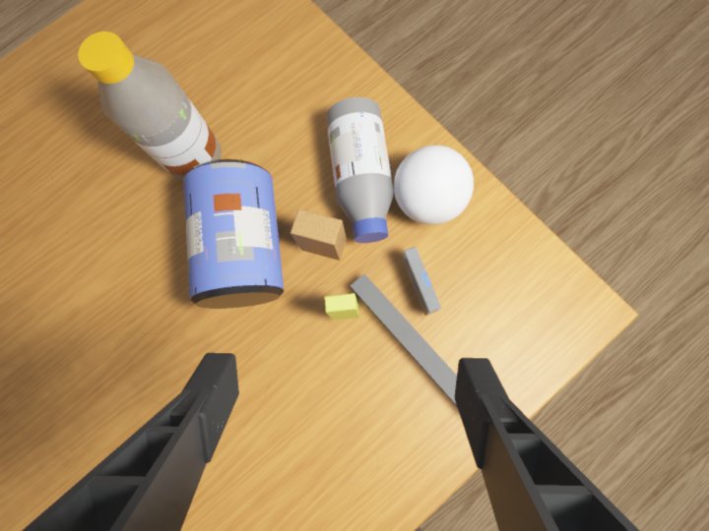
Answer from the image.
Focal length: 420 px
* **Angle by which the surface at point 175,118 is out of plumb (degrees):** 0
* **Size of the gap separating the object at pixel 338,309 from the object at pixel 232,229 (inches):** 1.5
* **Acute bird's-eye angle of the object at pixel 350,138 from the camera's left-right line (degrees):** 82
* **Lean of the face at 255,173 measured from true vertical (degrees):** 38
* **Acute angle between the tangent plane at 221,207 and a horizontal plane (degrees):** 5
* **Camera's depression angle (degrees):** 77
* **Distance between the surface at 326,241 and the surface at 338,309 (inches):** 2.2
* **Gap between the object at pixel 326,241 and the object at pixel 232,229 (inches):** 0.5
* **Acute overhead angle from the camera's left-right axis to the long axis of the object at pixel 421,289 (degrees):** 70
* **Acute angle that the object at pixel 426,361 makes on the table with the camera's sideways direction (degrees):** 49
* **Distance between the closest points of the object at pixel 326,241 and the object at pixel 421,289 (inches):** 2.1
